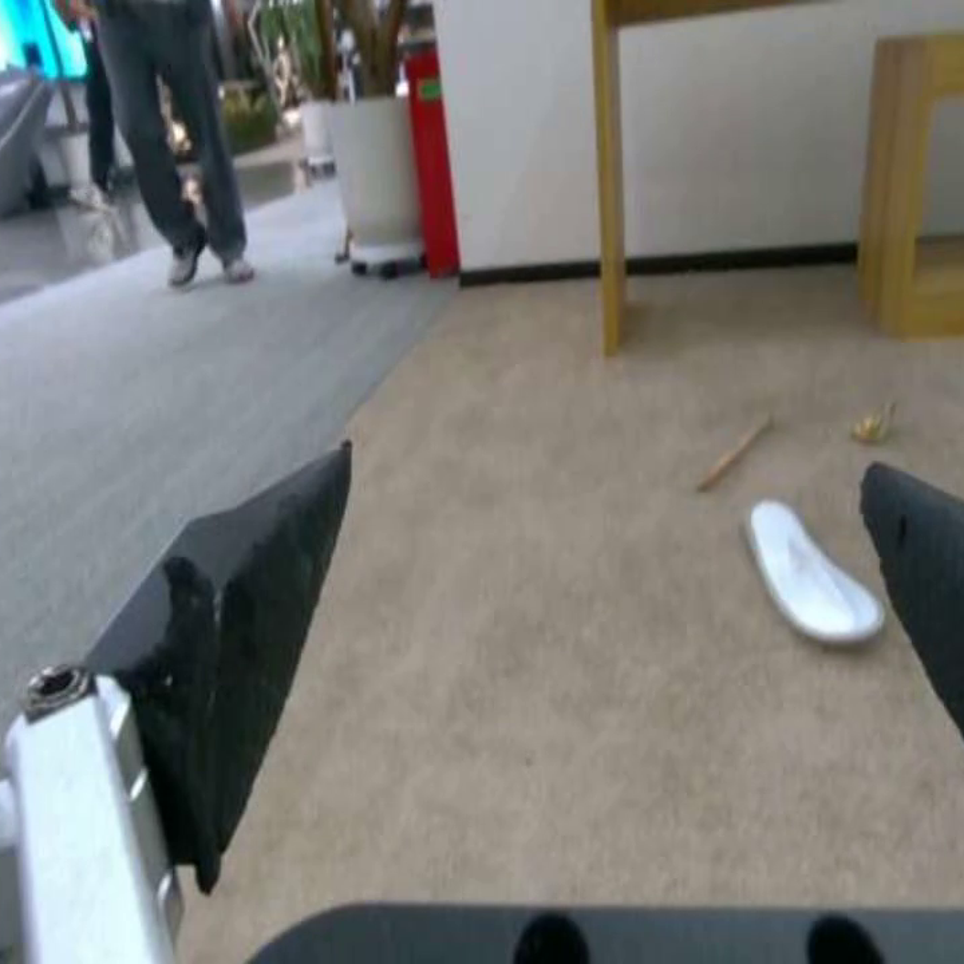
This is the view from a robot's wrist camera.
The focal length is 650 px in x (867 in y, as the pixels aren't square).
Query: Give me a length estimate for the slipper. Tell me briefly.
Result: Looks like 8.9 inches.
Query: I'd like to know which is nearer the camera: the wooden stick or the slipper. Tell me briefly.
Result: The slipper is closest.
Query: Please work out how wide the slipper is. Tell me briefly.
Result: Around 3.6 inches, I'd say.
